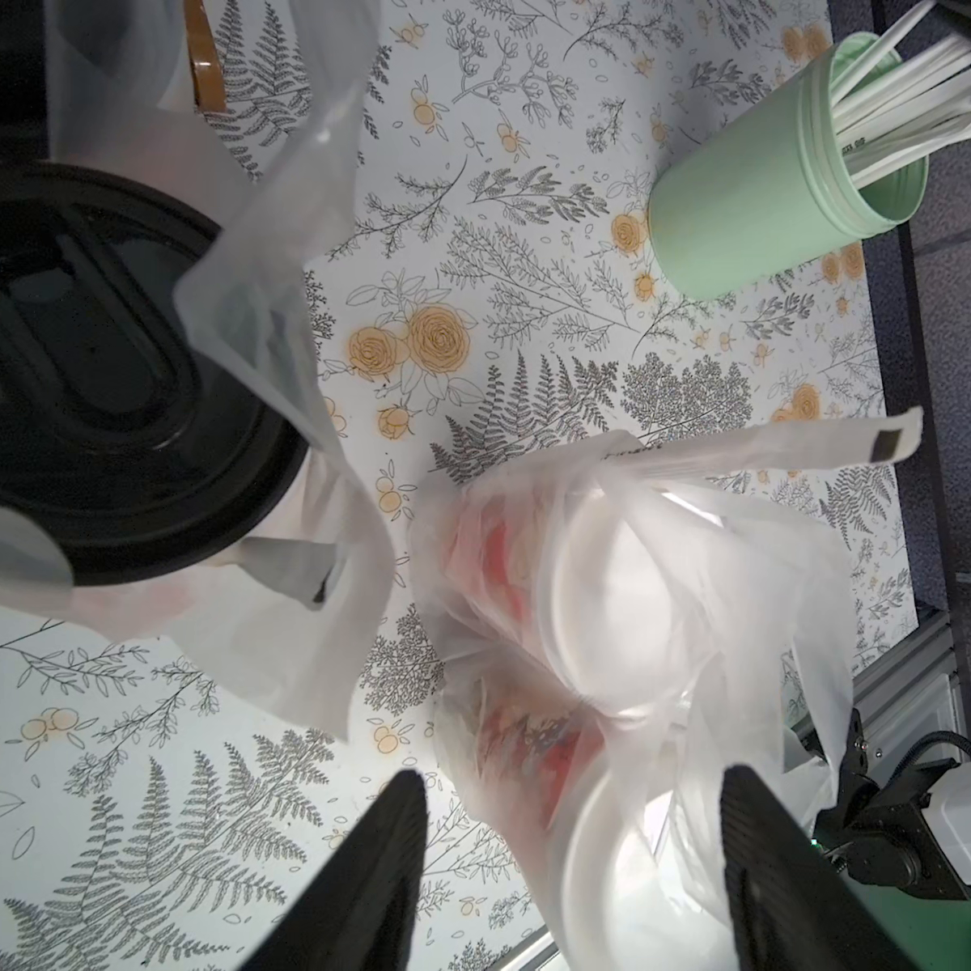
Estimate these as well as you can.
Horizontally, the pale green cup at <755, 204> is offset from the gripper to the right.
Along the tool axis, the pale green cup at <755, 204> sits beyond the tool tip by 314 mm.
